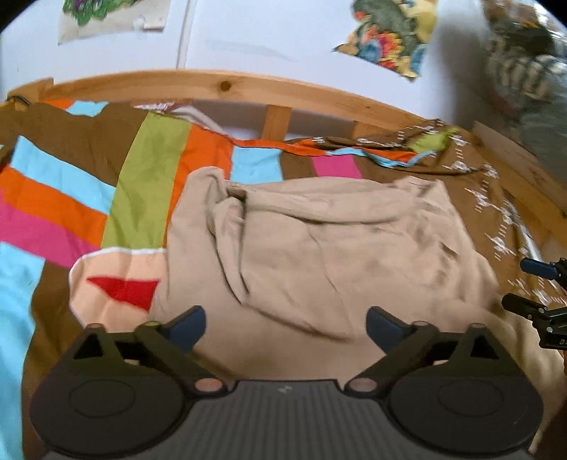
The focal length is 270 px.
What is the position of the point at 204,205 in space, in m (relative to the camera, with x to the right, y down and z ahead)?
(-0.094, -0.046, 0.291)

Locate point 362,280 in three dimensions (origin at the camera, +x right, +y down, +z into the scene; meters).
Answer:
(0.078, 0.036, 0.263)

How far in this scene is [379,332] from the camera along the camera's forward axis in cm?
11.9

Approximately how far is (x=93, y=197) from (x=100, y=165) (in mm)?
49

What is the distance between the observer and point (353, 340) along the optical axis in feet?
0.80

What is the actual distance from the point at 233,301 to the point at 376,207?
0.710 feet

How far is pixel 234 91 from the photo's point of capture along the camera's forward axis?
0.41 metres

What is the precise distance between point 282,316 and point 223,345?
6.4cm

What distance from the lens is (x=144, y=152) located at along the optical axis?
30.5 centimetres

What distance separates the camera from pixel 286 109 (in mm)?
455

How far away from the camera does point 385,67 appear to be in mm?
480

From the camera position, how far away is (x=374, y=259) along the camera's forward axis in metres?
0.28

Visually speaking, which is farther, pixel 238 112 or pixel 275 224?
pixel 238 112

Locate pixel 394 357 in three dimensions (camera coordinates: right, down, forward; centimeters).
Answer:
(3.3, 3.5, 7.2)

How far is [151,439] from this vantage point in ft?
0.12

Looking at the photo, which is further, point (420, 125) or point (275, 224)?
point (420, 125)

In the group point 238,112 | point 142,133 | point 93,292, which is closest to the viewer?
point 93,292

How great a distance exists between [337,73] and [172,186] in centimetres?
42.4

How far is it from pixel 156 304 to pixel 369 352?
0.22 metres

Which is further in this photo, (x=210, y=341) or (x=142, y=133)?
(x=142, y=133)

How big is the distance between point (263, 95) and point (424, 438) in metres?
0.51

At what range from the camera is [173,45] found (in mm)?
368

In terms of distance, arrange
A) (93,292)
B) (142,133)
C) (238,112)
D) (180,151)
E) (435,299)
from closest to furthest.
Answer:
(93,292) < (435,299) < (142,133) < (180,151) < (238,112)
